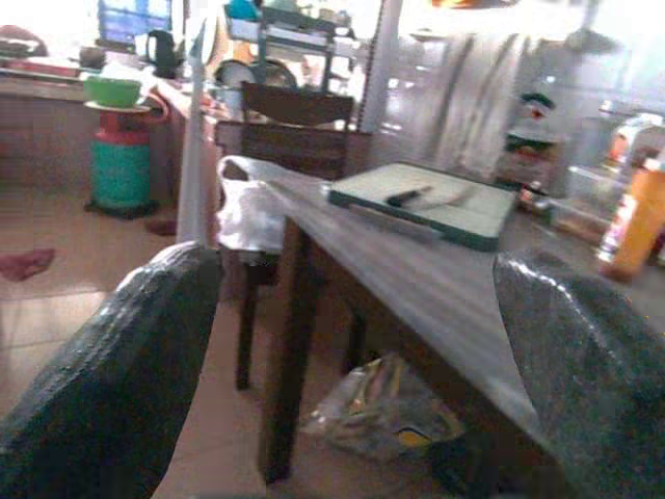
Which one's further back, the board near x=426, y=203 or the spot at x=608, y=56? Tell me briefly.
I'd go with the spot at x=608, y=56.
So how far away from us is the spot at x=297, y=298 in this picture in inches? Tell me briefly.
Depth: 30.1 in.
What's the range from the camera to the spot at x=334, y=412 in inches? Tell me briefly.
Its depth is about 43.8 in.
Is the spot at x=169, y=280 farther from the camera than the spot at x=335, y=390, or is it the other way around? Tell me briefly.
the spot at x=335, y=390
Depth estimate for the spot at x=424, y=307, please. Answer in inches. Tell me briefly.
Roughly 16.5 in from the viewpoint.
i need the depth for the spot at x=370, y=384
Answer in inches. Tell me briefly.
Looks like 43.4 in.
